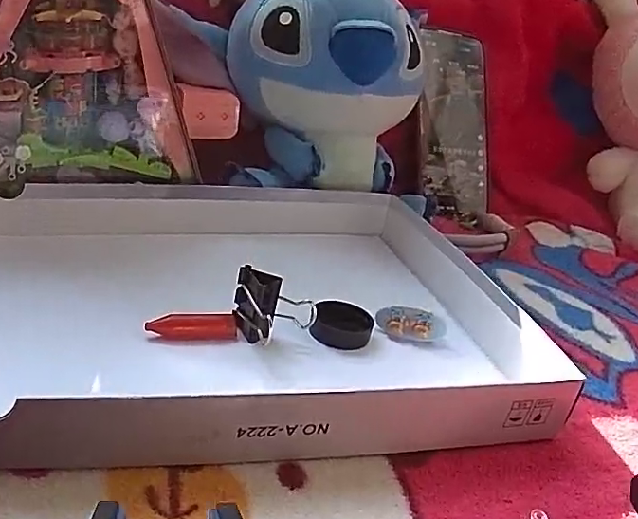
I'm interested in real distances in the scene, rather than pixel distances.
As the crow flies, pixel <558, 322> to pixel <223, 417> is 11 in.
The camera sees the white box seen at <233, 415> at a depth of 10 in.
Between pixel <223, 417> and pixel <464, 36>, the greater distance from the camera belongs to pixel <464, 36>.
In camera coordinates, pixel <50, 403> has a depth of 9 in.
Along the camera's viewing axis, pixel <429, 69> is 23 in out.
